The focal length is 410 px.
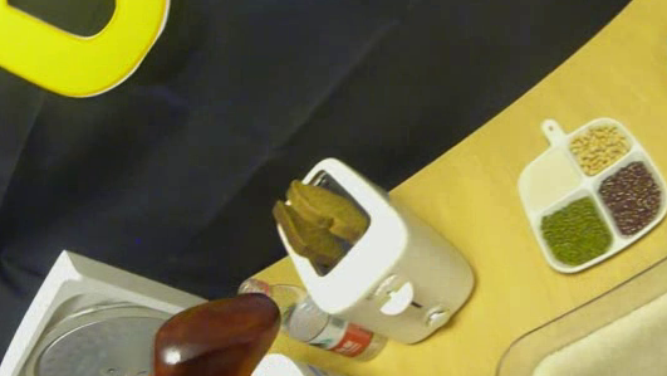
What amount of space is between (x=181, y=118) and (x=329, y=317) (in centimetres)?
38.4

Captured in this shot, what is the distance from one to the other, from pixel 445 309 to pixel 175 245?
0.523 m

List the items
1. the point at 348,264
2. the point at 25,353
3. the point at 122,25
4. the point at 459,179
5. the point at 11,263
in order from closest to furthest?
the point at 25,353 < the point at 348,264 < the point at 122,25 < the point at 459,179 < the point at 11,263

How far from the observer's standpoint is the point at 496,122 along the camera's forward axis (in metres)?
0.550

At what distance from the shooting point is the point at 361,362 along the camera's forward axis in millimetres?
493

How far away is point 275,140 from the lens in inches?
24.13

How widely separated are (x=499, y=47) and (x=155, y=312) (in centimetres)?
59.6

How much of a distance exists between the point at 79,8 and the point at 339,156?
0.459m

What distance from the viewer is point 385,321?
391 millimetres

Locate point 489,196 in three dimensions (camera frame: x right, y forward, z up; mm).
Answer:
(208, 503, -10)

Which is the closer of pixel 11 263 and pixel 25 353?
pixel 25 353

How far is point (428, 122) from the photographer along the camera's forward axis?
24.38 inches

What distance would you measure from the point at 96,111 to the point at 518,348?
65.7cm

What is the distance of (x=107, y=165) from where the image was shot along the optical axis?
0.582 meters

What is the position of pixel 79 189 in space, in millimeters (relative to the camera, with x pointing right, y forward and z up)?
(-431, 595, 1)

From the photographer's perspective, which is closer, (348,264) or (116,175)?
(348,264)

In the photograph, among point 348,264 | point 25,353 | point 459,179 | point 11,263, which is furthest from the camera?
point 11,263

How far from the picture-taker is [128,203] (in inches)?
25.14

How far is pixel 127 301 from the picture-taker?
0.909 ft

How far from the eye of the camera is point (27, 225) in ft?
1.979

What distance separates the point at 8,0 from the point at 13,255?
59.4 centimetres

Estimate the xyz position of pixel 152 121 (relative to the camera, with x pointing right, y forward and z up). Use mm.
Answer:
(-266, 557, 118)
